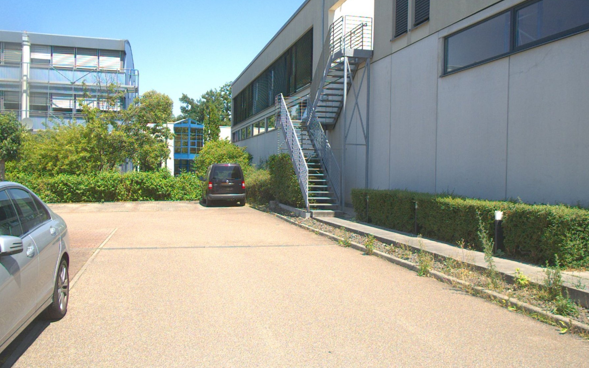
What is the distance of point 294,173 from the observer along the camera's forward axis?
19335 mm

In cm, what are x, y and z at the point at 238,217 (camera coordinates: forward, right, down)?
(1898, -198, 111)

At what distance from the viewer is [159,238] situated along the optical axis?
13.0 m

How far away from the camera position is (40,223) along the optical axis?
5.21 m

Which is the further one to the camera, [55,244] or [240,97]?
[240,97]

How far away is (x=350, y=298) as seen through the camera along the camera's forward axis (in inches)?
269

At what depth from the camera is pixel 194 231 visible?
14714mm

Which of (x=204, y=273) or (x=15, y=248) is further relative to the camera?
(x=204, y=273)

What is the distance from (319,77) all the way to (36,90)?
24476 mm

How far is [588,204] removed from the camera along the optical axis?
28.9 feet

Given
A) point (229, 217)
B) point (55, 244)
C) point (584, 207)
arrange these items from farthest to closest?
1. point (229, 217)
2. point (584, 207)
3. point (55, 244)

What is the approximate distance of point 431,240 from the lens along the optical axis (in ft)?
36.0

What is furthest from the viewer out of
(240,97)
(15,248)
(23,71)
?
(240,97)

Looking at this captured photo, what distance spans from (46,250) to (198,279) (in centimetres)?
326

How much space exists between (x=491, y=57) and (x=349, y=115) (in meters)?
7.10

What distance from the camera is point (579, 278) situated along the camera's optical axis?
6.99 metres

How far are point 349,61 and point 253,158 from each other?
16.6 meters

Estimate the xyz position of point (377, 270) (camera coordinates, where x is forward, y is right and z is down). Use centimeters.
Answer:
(885, 137, 137)

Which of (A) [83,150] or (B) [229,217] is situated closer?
(B) [229,217]

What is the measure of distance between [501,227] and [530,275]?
8.70ft

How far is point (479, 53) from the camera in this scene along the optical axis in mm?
13724

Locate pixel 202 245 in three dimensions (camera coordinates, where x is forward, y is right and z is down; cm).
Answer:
(1177, -203, 128)

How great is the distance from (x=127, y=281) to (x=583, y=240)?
670 cm
